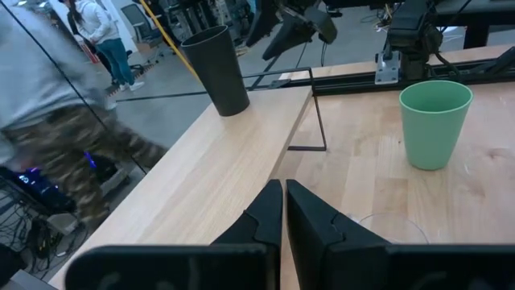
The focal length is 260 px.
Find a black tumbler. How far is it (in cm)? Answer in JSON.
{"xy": [208, 47], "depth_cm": 37.3}
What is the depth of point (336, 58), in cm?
280.8
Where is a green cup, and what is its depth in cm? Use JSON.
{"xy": [435, 101], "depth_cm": 39.3}
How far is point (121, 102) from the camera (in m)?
3.93
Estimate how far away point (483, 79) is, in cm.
53.5
